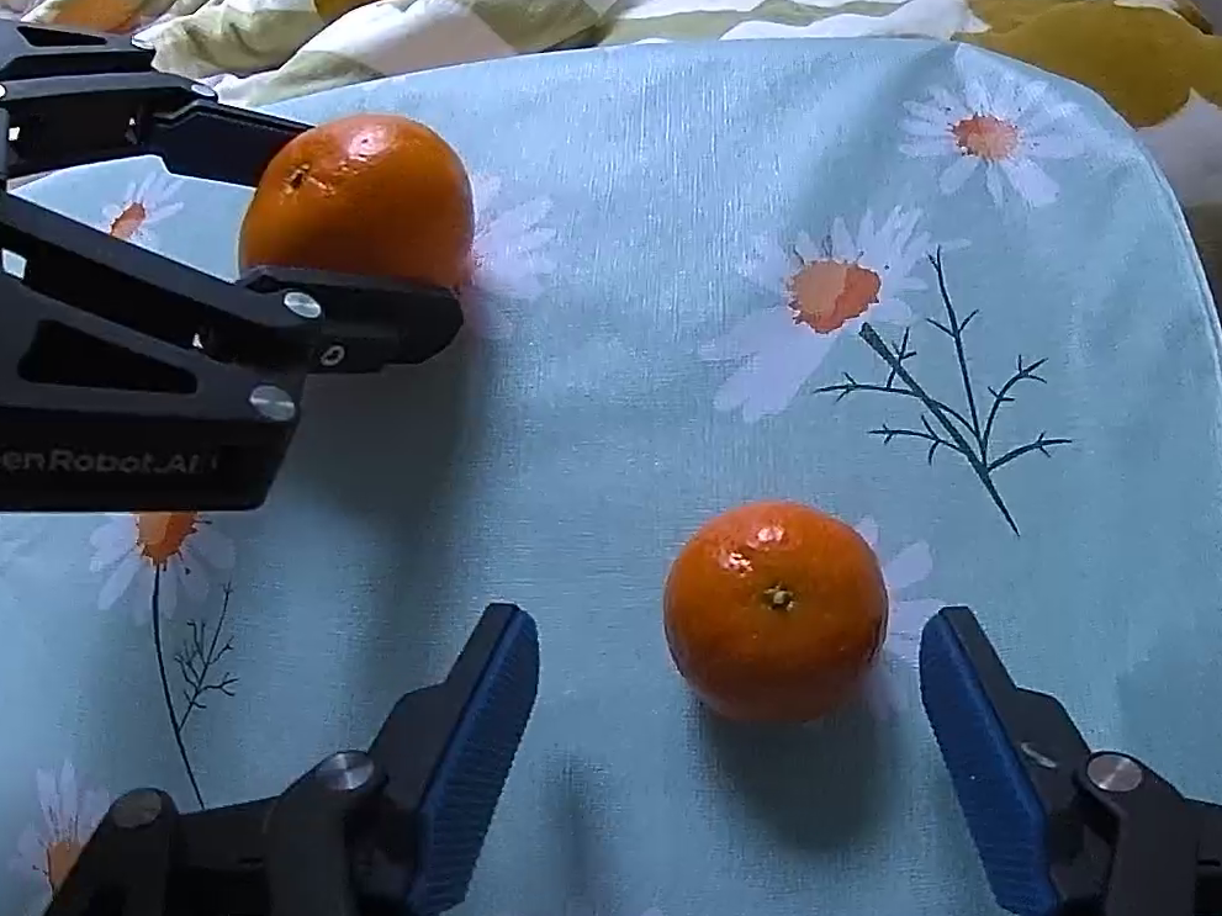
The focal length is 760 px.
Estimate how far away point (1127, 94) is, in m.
0.324
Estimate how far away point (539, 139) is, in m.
0.200
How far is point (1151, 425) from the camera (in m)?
0.137
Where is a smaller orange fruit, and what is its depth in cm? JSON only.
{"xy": [772, 593], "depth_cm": 11.0}
